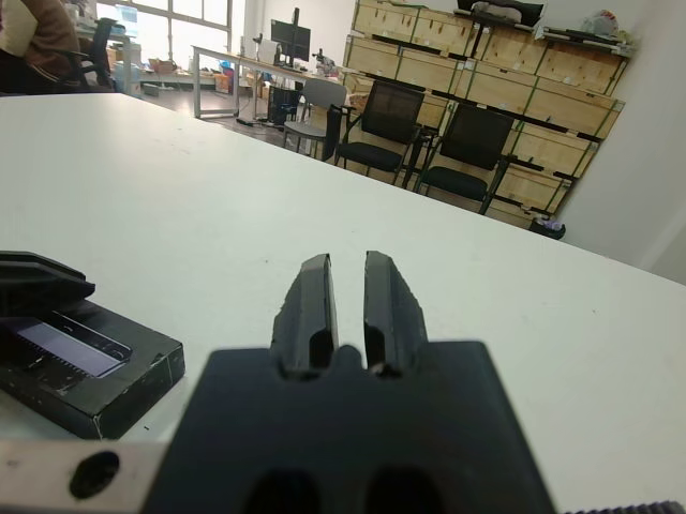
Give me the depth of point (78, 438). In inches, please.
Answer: About 6.0in
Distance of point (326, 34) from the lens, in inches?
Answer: About 137.3in
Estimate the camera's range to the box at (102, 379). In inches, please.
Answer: About 6.2in
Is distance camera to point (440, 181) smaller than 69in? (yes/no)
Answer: No
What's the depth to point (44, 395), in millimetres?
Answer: About 149mm
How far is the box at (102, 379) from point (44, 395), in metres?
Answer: About 0.025m
